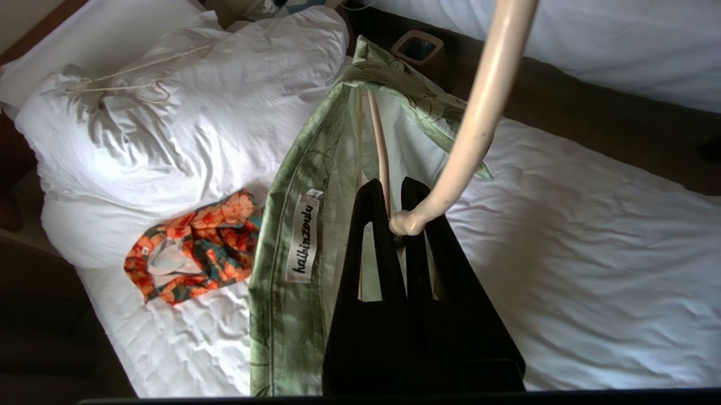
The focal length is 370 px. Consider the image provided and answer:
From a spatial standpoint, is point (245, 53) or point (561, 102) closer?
point (245, 53)

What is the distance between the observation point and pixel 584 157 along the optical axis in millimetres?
832

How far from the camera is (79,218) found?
3.502ft

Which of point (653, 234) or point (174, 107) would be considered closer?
point (653, 234)

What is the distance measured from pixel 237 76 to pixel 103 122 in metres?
0.351

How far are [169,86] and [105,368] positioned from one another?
1515 mm

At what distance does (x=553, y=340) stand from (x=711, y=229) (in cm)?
36.2

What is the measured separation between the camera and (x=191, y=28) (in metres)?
1.313

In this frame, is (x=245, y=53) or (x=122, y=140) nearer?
(x=122, y=140)

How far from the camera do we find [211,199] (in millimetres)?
1027

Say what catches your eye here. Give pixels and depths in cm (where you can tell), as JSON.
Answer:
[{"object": "orange patterned garment", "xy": [191, 253], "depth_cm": 95.0}, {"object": "white pillows", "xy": [169, 112], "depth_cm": 93.9}, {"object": "spare wire hanger", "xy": [165, 60]}]

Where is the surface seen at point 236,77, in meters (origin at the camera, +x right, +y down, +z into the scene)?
(-0.343, -0.370, 1.006)

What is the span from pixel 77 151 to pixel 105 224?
24.8cm

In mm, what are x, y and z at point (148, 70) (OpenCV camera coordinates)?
(-603, -399, 1027)

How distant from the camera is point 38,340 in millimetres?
1536

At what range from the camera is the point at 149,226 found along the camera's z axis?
105.0 centimetres

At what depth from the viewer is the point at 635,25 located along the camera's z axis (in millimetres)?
1025

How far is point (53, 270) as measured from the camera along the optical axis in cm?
172.2
